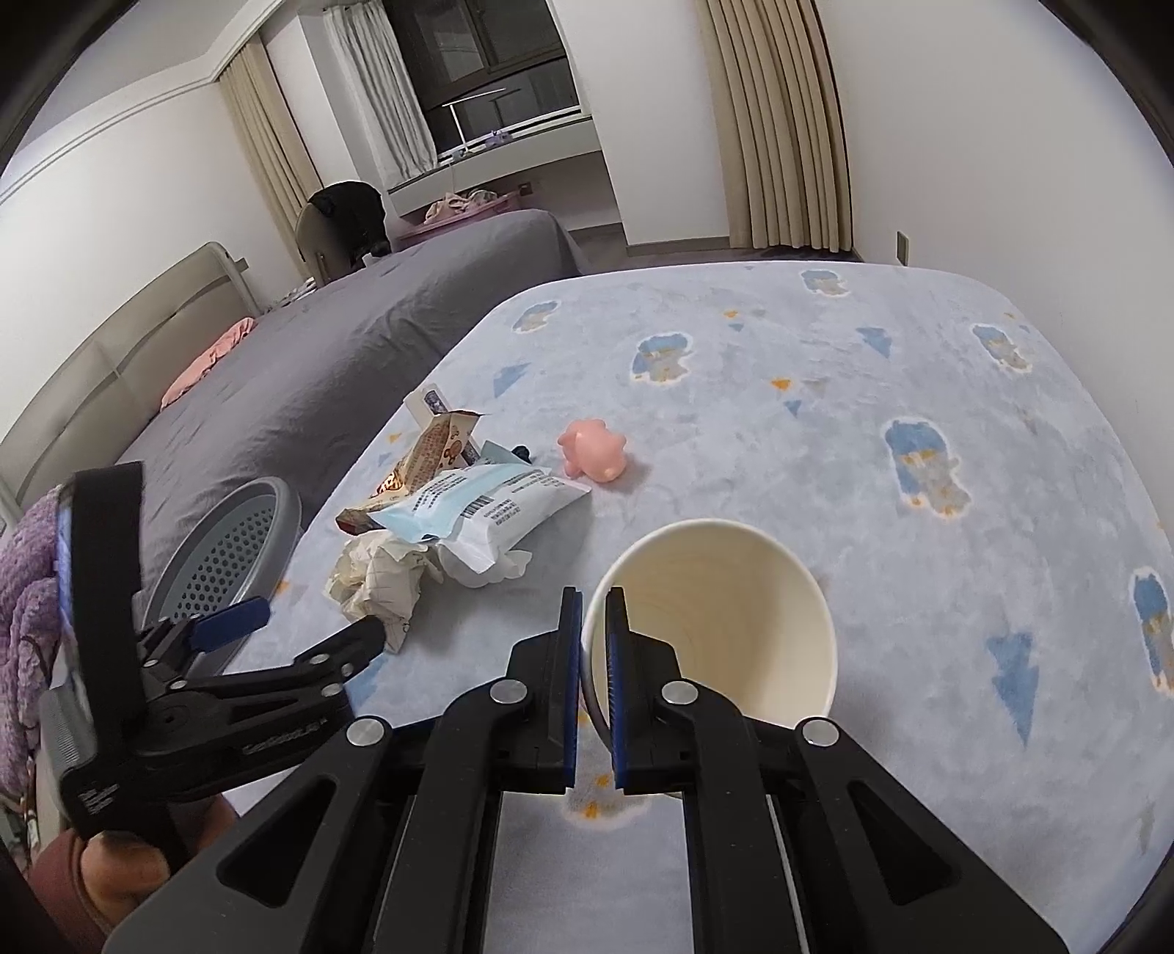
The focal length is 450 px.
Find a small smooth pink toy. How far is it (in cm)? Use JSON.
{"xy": [593, 452], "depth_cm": 27.0}
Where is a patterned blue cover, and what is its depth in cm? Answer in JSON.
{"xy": [886, 419], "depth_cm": 25.8}
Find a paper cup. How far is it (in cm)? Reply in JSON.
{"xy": [743, 614], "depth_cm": 13.4}
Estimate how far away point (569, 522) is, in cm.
27.0
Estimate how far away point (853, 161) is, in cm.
110.4
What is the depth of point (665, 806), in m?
0.15
